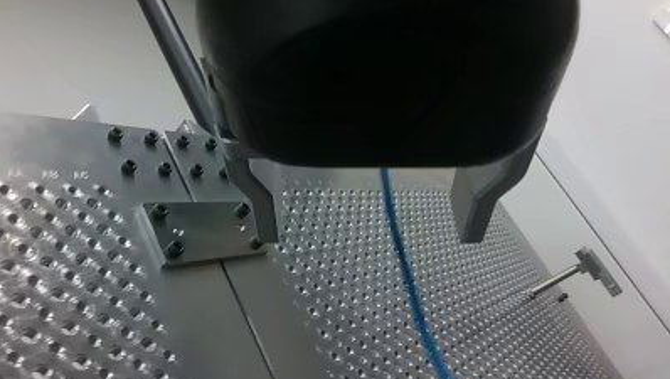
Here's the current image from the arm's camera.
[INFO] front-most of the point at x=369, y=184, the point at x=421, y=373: The point at x=421, y=373
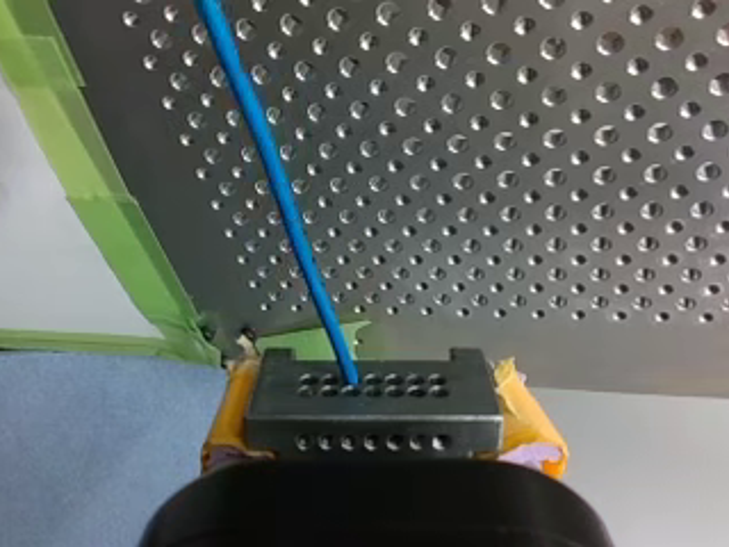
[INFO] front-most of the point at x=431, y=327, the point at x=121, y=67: The point at x=121, y=67
